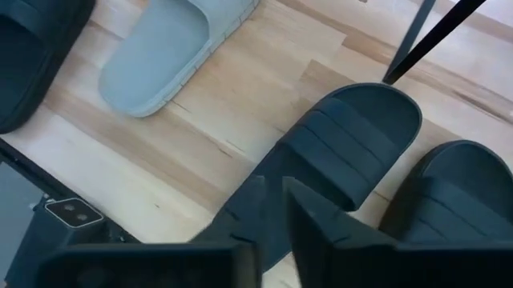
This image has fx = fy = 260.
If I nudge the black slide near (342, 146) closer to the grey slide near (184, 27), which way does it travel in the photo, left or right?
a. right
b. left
b
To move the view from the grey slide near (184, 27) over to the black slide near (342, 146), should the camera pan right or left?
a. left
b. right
b
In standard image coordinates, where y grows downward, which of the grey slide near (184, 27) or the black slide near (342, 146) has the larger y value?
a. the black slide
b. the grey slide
a
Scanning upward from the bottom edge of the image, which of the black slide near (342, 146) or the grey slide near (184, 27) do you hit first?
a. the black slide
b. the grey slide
a
